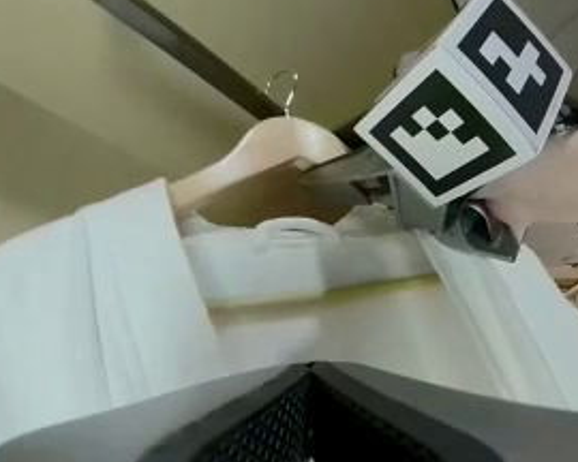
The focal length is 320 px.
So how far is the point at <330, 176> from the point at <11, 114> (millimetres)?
444
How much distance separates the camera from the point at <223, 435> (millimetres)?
69
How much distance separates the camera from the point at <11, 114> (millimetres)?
353
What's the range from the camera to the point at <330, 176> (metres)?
0.237
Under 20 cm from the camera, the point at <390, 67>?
No.
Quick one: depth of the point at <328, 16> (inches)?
15.8
